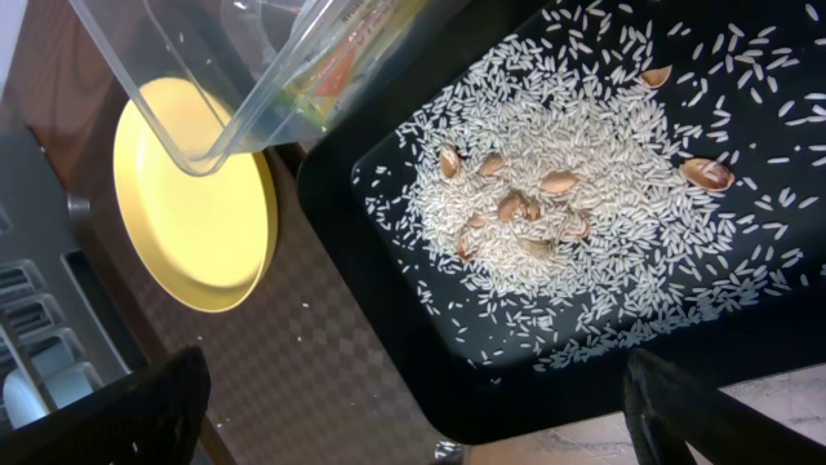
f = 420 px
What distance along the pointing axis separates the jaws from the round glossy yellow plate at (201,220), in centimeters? 25.0 cm
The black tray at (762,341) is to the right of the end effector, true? Yes
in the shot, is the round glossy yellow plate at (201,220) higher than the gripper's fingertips Yes
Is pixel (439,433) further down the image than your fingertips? Yes
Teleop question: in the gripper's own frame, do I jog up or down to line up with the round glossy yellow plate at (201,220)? Down
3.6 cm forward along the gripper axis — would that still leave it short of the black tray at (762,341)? Yes
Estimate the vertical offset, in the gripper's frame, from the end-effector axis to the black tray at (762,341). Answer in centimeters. Down by 4.4 cm
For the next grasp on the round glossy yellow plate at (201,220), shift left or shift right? Left
